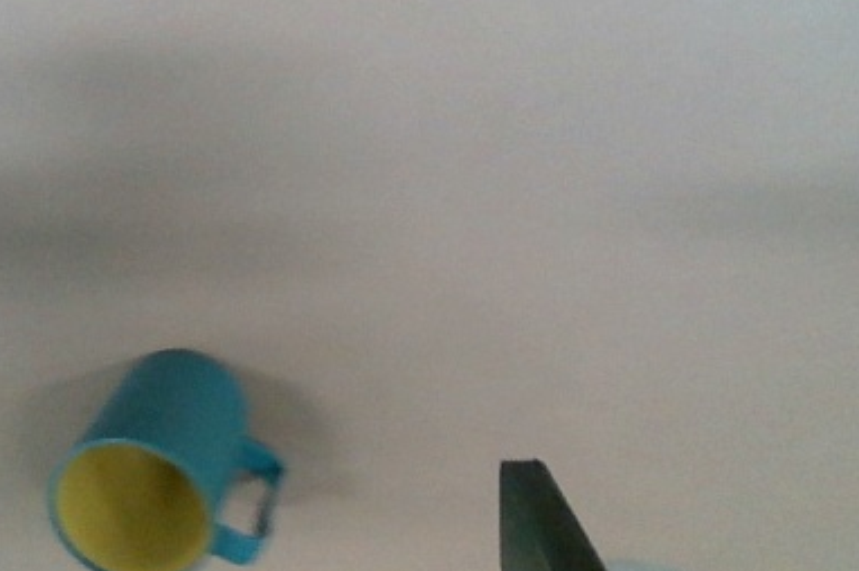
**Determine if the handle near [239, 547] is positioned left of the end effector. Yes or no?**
yes

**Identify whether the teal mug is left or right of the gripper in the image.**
left

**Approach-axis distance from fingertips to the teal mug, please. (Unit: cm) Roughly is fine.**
26

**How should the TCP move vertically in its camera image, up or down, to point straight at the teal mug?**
down

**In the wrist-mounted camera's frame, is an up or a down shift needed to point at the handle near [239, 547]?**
down

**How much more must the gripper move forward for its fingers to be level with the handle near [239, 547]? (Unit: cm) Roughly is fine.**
24

